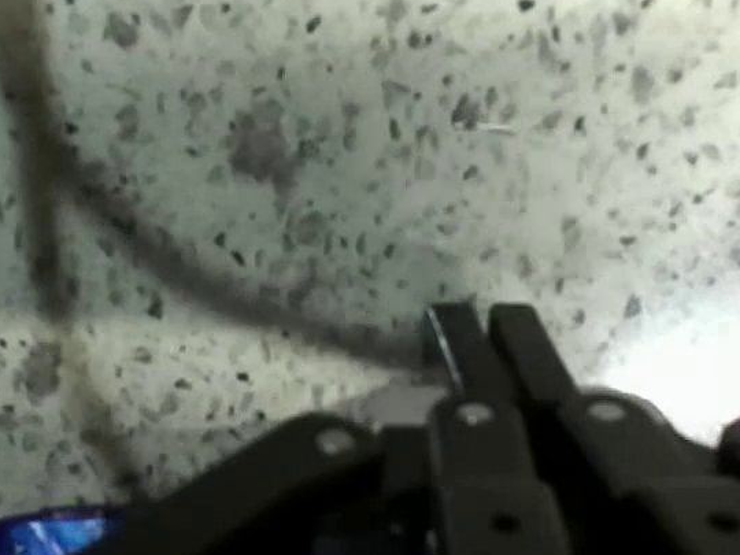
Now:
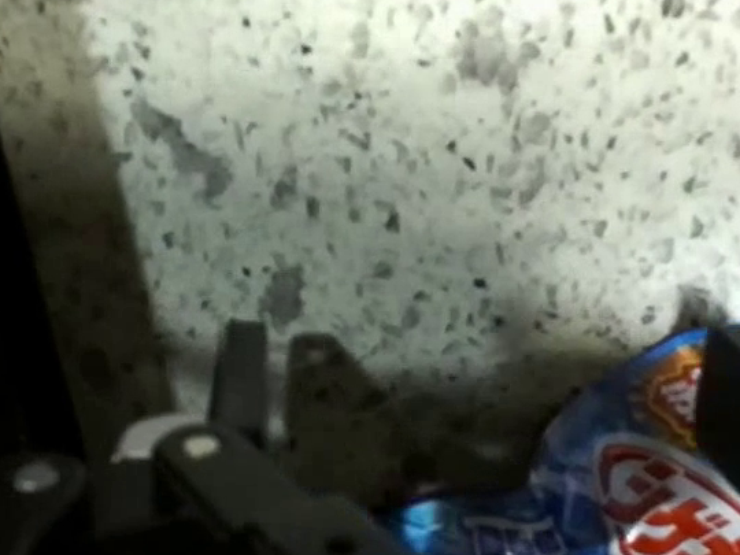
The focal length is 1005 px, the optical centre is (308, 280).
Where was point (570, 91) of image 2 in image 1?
[348, 194]
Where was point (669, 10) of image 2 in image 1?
[460, 120]
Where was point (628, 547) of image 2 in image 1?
out of view
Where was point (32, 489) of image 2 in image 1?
on the gripper
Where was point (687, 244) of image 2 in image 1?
hidden
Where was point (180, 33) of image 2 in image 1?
out of view
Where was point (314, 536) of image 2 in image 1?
on the gripper
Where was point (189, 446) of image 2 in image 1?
on the gripper
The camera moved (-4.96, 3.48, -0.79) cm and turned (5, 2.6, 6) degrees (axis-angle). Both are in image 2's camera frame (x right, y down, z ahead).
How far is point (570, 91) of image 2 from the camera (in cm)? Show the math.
In image 1: (348, 194)
Lens distortion: small
Without the rotation = (348, 194) rotated by (-5, -2.6, -6) degrees = (298, 280)
Shift in x = 298 - 570 = -272 px
Pixels from centre = 298 - 308 = -10 px
Depth = (focal length * move right - pixels from centre * move ahead) / shift = (1005 * (-4.96) - (-10) * (-0.79)) / (-272) = (-4984.8 - 7.9) / (-272) = -4992.7 / (-272) = 18.4 cm
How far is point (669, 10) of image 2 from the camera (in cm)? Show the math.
In image 1: (460, 120)
Lens distortion: small
Without the rotation = (460, 120) rotated by (-5, -2.6, -6) degrees = (400, 197)
Shift in x = 400 - 669 = -269 px
Pixels from centre = 400 - 308 = 92 px
Depth = (focal length * move right - pixels from centre * move ahead) / shift = (1005 * (-4.96) - 92 * (-0.79)) / (-269) = (-4984.8 - (-72.68)) / (-269) = -4912.12 / (-269) = 18.3 cm
